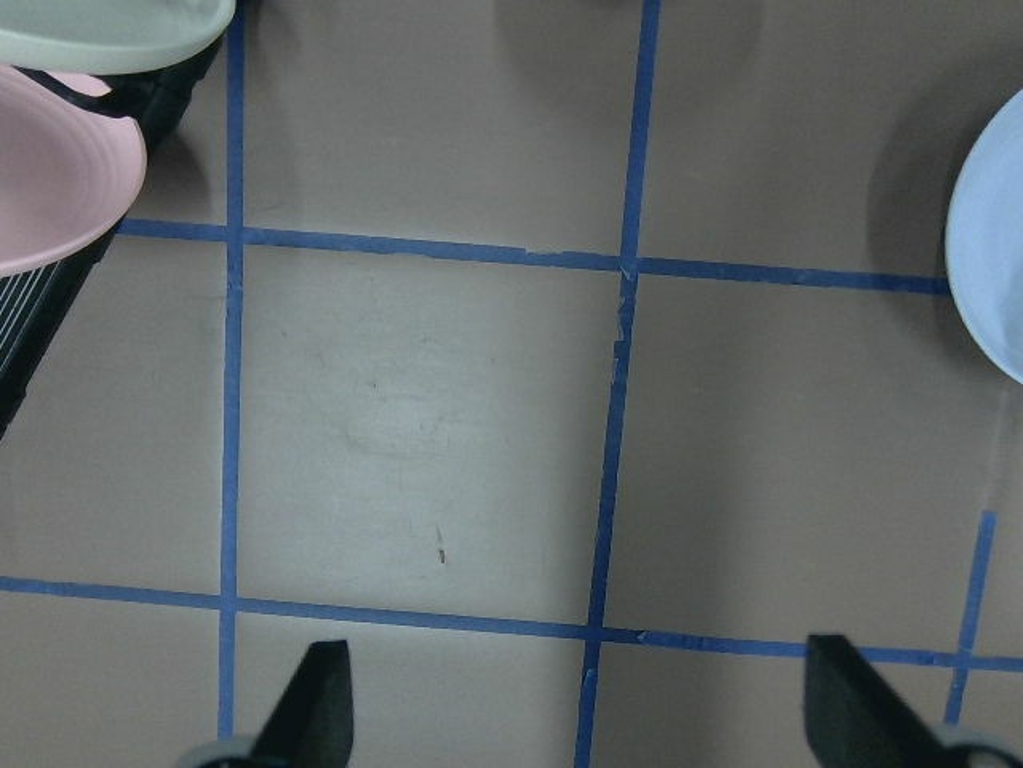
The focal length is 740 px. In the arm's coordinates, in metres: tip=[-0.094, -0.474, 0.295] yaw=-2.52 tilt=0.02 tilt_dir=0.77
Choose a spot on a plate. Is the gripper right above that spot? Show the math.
Plate: pixel (72, 164)
Going straight down, the gripper lands at: (549, 421)
Offset right in the image: about -0.261 m
Offset up in the image: about 0.158 m
Image right, in the arm's axes = (cos(yaw), sin(yaw)) = (cos(-2.52), sin(-2.52)) = (-0.813, -0.582)
Image up, in the arm's axes = (-sin(yaw), cos(yaw)) = (0.582, -0.813)
Move = offset right * image right + offset up * image up = -0.261 * (-0.813, -0.582) + 0.158 * (0.582, -0.813) = (0.304, 0.023) m
Target = tip + move = (-0.094, -0.474) + (0.304, 0.023) = (0.210, -0.451) m
Length of the move = sqrt(0.304^2 + 0.023^2) = 0.305 m
Lined up (within 0.02 m)? 0.305 >= 0.02, so no
